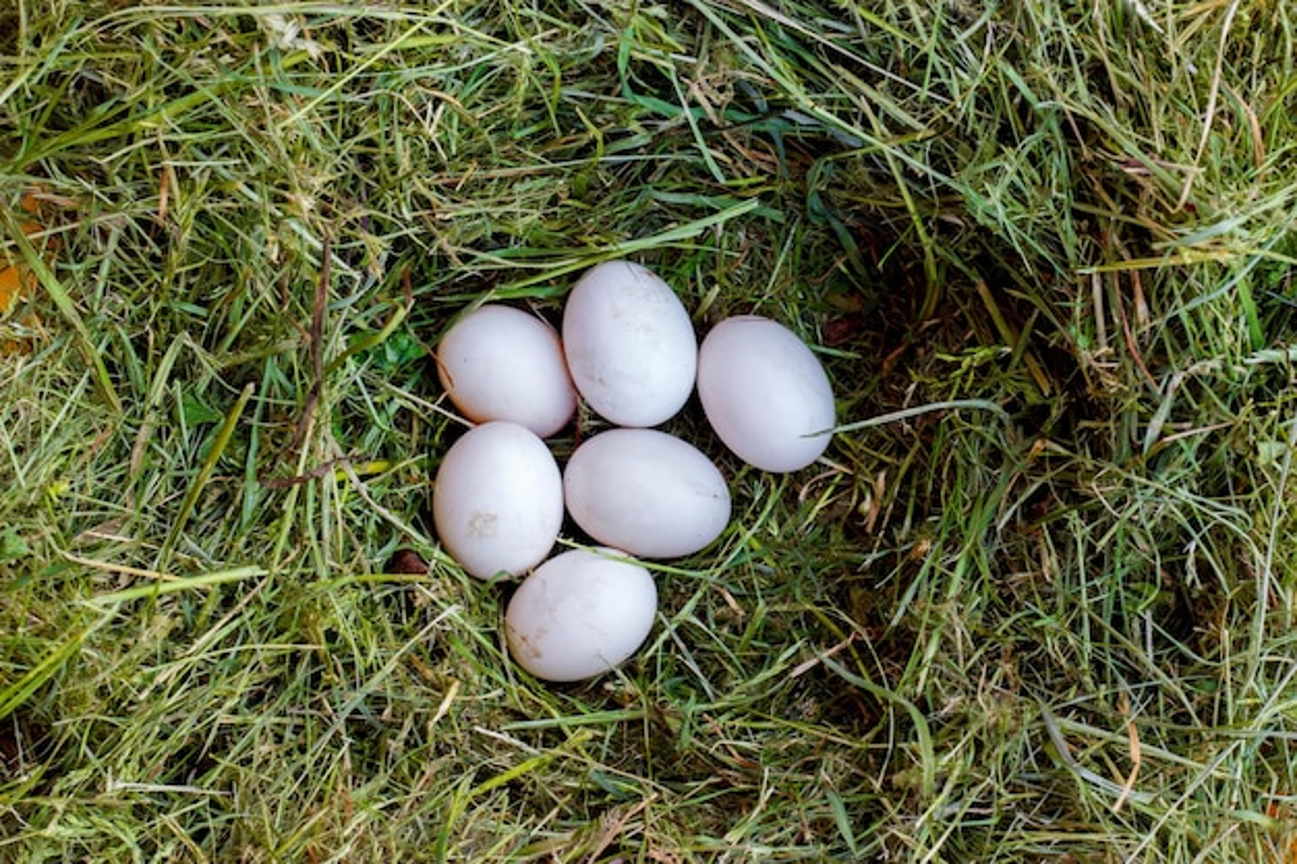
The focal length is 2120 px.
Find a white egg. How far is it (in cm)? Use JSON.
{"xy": [645, 494], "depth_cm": 72.9}
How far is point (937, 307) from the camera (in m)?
0.75
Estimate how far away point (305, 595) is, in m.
0.70
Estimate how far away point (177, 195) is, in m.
0.68
